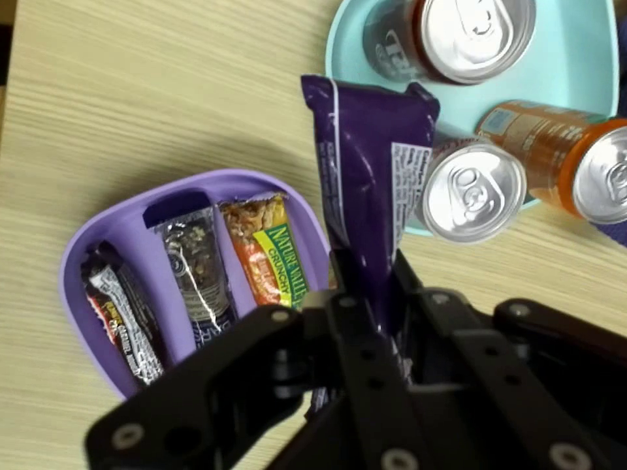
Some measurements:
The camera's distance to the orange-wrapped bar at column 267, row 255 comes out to thirty-two centimetres.
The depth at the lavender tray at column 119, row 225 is thirty-three centimetres.
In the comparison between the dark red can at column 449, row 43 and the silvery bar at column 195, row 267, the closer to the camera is the dark red can.
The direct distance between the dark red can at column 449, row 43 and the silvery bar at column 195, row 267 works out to twenty-one centimetres.
